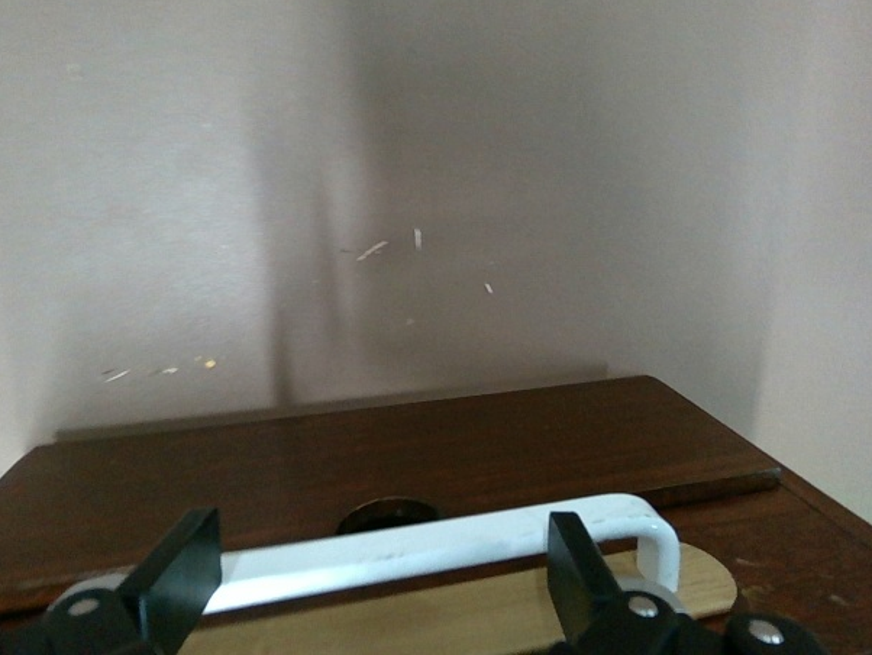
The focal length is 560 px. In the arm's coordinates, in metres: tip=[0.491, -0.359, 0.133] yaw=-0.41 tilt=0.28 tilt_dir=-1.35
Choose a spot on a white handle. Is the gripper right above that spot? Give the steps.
White handle: at (271, 574)
Spot straight below the gripper: (383, 525)
Gap right in the picture ≈ -0.031 m
Gap up in the picture ≈ -0.003 m
Picture right, in the arm's axes = (cos(yaw), sin(yaw)) = (cos(-0.41), sin(-0.41)) = (0.917, -0.399)
Picture up, in the arm's axes = (-sin(yaw), cos(yaw)) = (0.399, 0.917)
Move = gap right * picture right + gap up * picture up = -0.031 * (0.917, -0.399) + (-0.003) * (0.399, 0.917) = (-0.030, 0.010) m
New position = tip + move = (0.491, -0.359) + (-0.030, 0.010) = (0.461, -0.349) m
Length of the move = sqrt((-0.030)^2 + 0.010^2) = 0.032 m
Lined up (within 0.02 m)? 0.032 >= 0.02, so no
